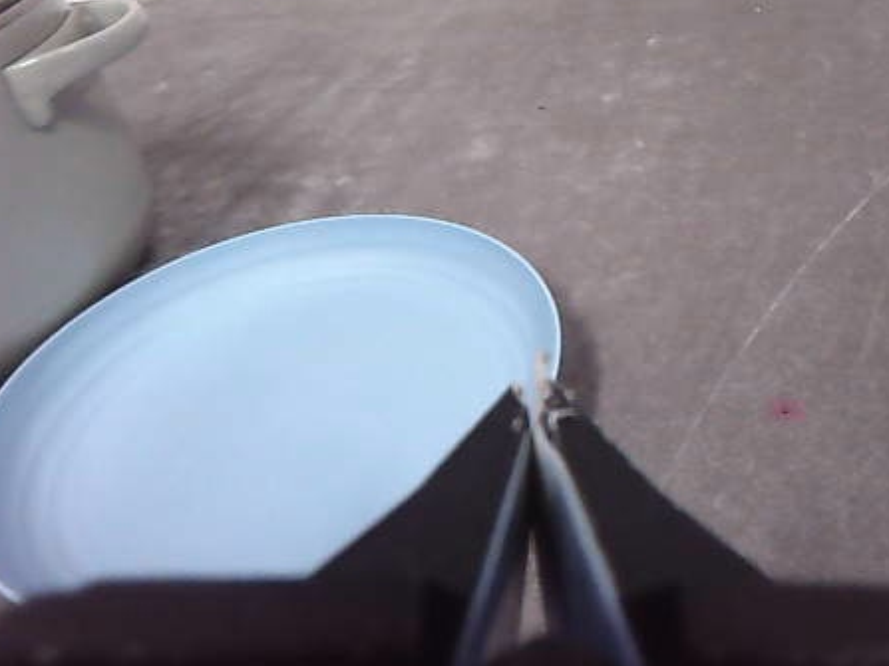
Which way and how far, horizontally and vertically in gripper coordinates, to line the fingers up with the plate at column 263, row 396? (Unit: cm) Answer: 9.8 cm left, 10.1 cm down
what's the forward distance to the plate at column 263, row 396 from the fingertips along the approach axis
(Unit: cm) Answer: 16.7 cm
